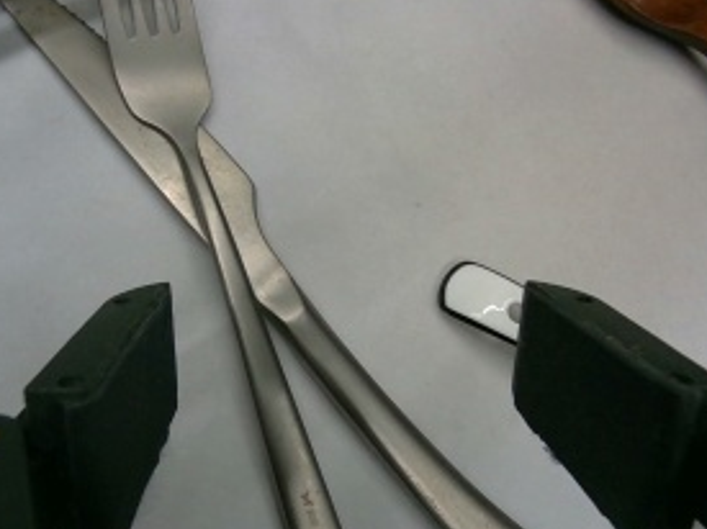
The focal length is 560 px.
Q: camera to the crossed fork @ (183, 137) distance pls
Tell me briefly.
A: Around 14.0 centimetres.
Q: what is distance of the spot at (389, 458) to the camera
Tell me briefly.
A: It's 14.2 centimetres away.
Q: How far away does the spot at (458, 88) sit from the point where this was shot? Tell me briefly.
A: 17.8 centimetres from the camera.
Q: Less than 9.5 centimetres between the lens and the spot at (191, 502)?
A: No
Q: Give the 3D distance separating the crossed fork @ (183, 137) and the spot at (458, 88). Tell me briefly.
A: Best guess: 8.8 centimetres.
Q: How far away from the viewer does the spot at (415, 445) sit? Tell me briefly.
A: It's 14.6 centimetres away.
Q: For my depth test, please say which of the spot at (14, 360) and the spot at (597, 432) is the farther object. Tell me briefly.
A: Farther: the spot at (14, 360)
